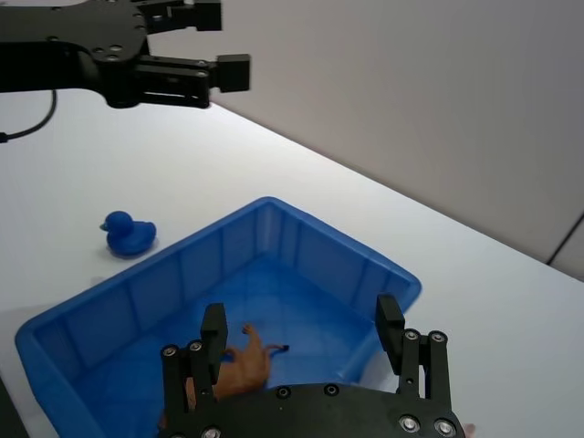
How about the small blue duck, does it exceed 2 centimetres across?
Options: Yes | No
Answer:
Yes
